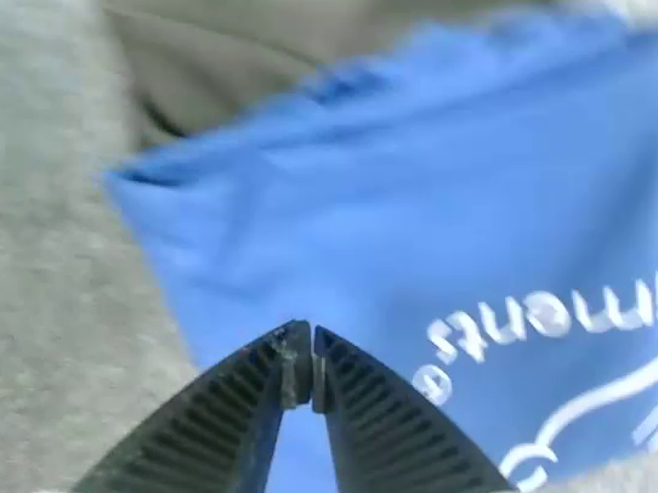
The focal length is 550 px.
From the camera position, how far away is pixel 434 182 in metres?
0.172

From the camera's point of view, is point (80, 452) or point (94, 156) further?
point (80, 452)

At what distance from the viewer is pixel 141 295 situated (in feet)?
0.630

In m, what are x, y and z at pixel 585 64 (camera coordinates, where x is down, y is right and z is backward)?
(-0.054, 0.076, -0.160)

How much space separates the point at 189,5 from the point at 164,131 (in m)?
0.037

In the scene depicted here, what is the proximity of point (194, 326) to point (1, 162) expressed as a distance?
0.079 meters

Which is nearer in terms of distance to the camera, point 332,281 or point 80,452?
point 332,281

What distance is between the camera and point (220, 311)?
0.188 metres

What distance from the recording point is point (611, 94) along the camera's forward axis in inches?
6.37

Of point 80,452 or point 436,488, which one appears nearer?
point 436,488

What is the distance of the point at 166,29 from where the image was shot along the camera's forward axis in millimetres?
157

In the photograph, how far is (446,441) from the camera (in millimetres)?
93

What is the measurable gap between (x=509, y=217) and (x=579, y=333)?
0.050m

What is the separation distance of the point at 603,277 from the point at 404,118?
0.086 metres

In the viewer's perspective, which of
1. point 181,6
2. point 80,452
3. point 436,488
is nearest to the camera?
point 436,488

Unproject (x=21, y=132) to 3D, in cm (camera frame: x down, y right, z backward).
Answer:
(-3.5, -9.4, -17.1)

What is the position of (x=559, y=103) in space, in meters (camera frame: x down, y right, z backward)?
(-0.043, 0.069, -0.163)

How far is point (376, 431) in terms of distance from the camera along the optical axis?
9.6cm

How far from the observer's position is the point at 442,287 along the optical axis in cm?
18.3

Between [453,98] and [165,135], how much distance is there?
3.46 inches

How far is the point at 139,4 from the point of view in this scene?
0.156 meters

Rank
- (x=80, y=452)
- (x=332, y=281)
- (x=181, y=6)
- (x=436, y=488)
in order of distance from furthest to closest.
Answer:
(x=80, y=452) > (x=332, y=281) > (x=181, y=6) > (x=436, y=488)

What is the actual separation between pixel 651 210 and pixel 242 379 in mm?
141
